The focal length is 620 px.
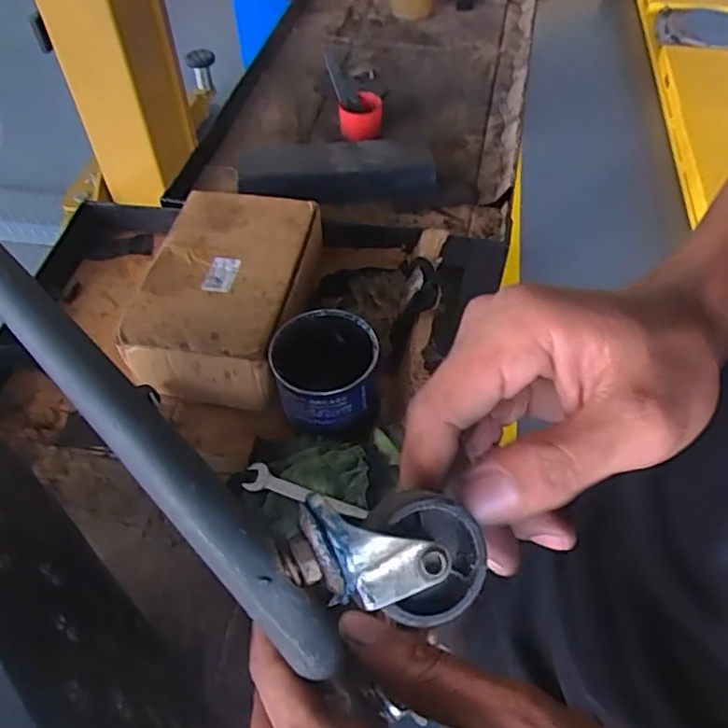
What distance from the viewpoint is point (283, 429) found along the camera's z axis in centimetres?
62.8

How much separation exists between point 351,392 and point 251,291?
0.573 ft

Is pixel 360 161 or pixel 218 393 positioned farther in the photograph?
pixel 360 161

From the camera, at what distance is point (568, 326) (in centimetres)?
20.8

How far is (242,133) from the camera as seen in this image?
3.124ft

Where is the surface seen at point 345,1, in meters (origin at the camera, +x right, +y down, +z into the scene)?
(-0.036, -0.710, 1.212)

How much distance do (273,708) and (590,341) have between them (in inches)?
6.22

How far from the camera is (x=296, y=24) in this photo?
115.7 cm

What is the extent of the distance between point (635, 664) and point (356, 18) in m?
1.216

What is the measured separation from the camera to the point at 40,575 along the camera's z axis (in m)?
0.273

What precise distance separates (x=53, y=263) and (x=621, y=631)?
74.0 cm

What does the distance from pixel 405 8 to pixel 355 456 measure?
3.282 ft

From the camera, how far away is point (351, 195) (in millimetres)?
852

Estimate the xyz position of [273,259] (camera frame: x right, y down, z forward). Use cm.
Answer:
(-10.0, -11.5, 68.0)

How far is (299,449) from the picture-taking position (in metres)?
0.596

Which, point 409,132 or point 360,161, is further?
point 409,132

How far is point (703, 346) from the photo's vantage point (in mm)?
227

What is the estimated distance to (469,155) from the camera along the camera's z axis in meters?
0.928

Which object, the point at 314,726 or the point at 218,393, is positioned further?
the point at 218,393

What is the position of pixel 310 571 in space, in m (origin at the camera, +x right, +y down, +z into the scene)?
(-0.016, 0.060, 0.180)

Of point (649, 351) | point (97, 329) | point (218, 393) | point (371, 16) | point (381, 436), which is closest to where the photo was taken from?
point (649, 351)

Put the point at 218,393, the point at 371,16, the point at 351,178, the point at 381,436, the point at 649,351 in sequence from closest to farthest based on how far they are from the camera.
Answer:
the point at 649,351 < the point at 381,436 < the point at 218,393 < the point at 351,178 < the point at 371,16

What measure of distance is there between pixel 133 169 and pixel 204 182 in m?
1.301
